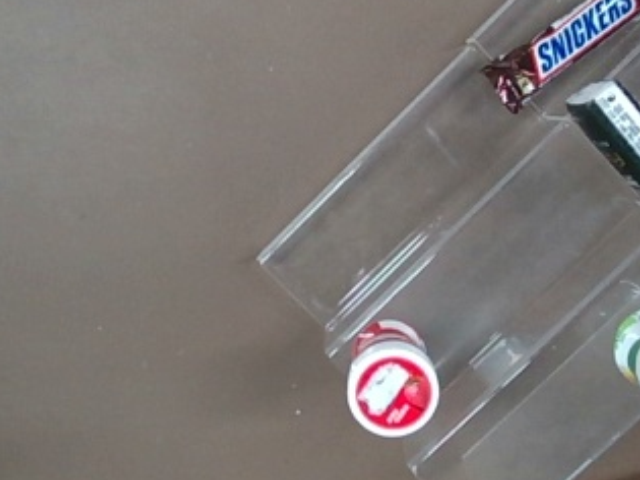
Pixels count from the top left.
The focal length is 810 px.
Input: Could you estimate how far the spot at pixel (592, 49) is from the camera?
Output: The camera is 21.5 in from the spot at pixel (592, 49).
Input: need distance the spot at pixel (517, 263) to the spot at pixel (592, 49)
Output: The distance is about 6.5 in.
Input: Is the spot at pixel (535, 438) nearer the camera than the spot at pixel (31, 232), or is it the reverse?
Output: That's the spot at pixel (535, 438).
